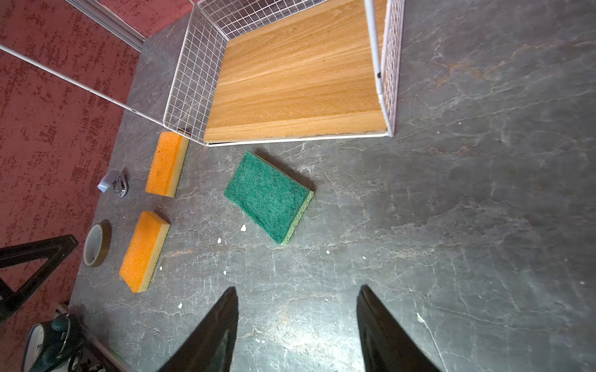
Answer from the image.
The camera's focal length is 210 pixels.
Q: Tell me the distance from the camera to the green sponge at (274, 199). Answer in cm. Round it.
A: 25 cm
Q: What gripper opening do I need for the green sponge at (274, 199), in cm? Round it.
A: 7 cm
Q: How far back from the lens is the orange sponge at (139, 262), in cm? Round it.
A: 36 cm
